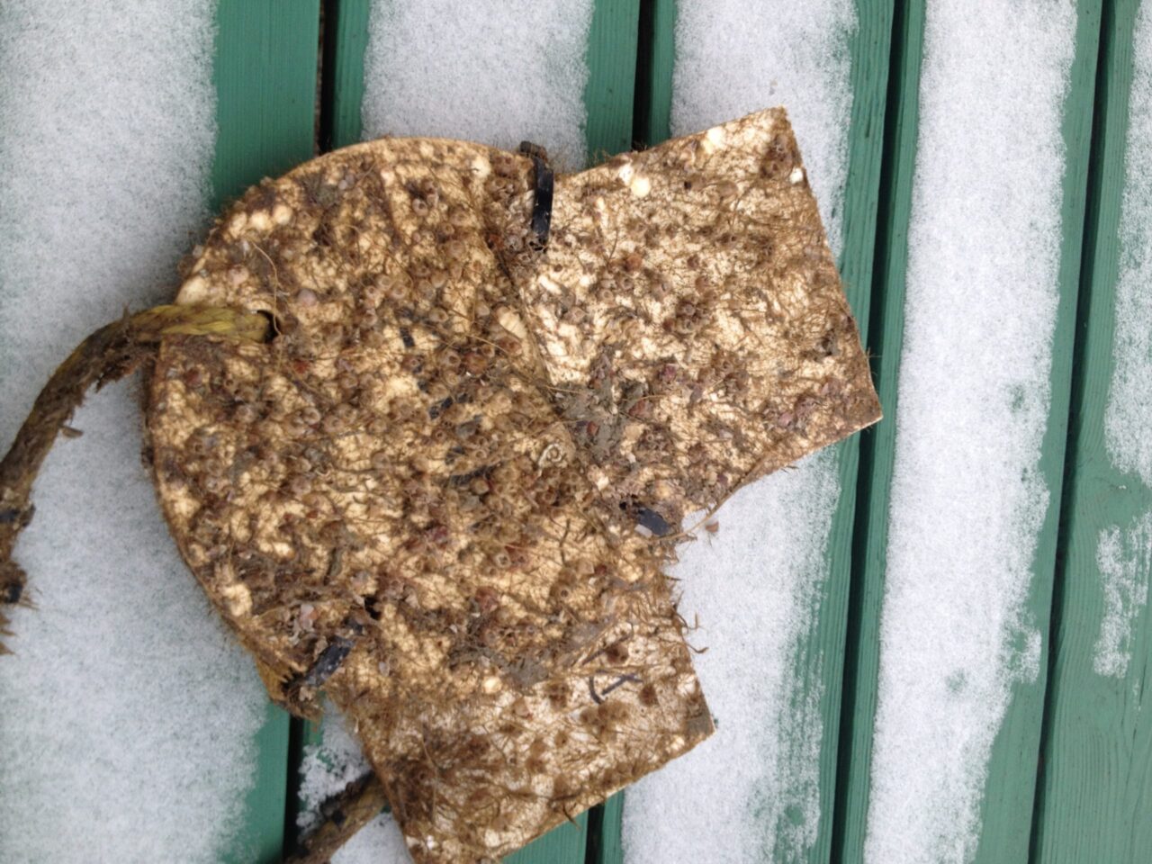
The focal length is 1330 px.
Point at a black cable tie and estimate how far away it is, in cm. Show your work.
Position in the image: (540, 192)
Edge pixels: (537, 144), (544, 247)
Size in pixels = √((544 - 537)² + (247 - 144)²) = 103 px
Actual size ≈ 3.9 cm
Distance = focal length × actual size / size in pixels = 1330 × 3.9 / 103 = 50.4 cm
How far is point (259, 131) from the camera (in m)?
0.514
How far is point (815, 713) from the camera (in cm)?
58.5
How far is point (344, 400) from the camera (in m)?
0.489
